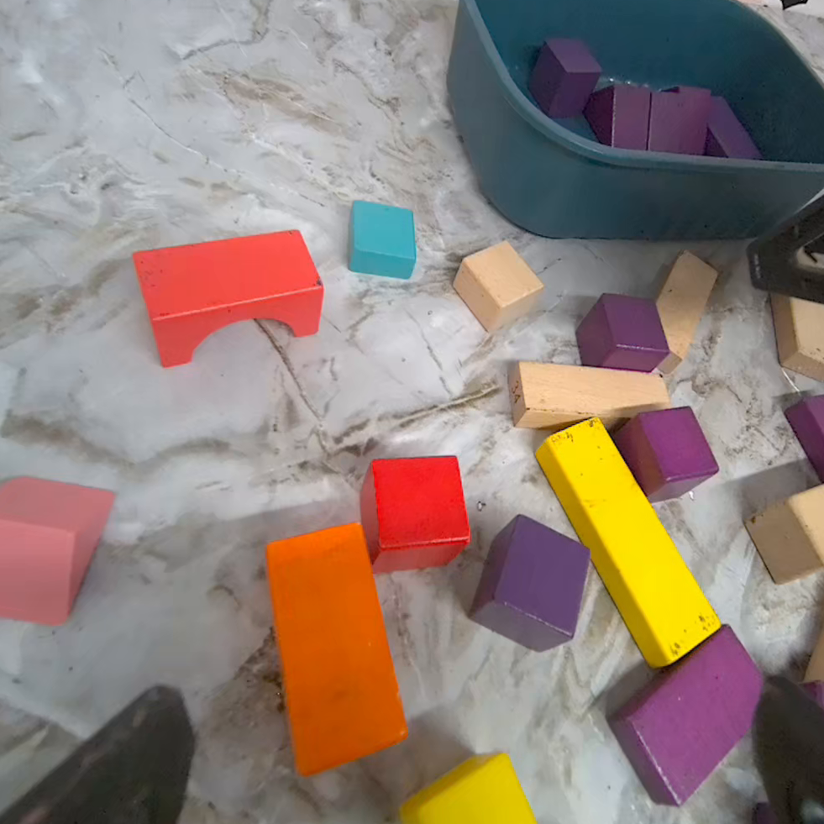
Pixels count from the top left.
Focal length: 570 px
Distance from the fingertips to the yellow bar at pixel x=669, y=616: 135 mm.
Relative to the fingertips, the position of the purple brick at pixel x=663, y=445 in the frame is higher.
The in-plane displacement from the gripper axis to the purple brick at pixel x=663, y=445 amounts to 75 mm to the right and 35 mm down.
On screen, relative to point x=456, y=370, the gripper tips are lower.
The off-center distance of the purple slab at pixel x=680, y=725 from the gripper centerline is 69 mm to the right.
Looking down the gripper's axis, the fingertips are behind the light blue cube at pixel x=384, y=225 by 191 mm.
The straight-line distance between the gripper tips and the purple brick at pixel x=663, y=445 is 152 mm.
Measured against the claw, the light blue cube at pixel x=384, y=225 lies left.
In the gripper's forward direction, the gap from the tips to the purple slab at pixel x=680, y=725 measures 58 mm.
